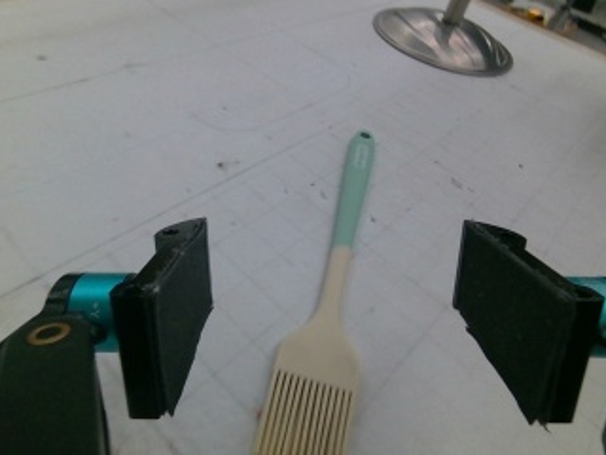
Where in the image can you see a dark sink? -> No dark sink in view, so I can't say.
What's the straight distance from the surface at x=233, y=80 over to the surface at x=334, y=410 (centimeters)? -> The distance is about 23.4 centimetres.
Let me know whether the surface at x=332, y=129 is farther from the camera than 12 centimetres. Reply YES or NO. -> YES
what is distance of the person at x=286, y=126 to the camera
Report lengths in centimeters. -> I don't see any person in this image.
Point to the brush. -> x=322, y=351
